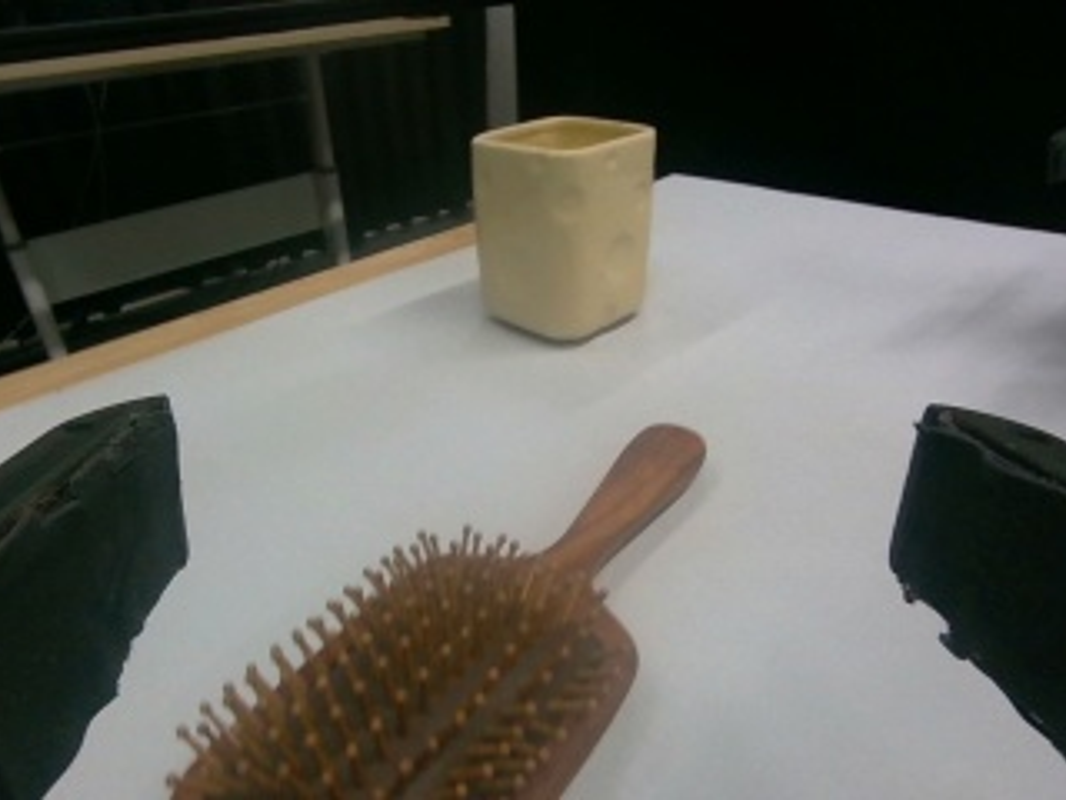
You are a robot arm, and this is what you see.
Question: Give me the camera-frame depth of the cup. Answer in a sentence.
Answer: Measured from the camera, the cup is 36.5 cm away.

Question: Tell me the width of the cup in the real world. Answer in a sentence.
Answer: The cup measures 9.7 cm across.

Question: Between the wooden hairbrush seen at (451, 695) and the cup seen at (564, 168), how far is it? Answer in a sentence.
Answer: Measured in 3D, the distance from the cup seen at (564, 168) to the wooden hairbrush seen at (451, 695) is 26.9 cm.

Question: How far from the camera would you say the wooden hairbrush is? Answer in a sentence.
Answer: The estimated depth of the wooden hairbrush from the camera is 18.5 cm.

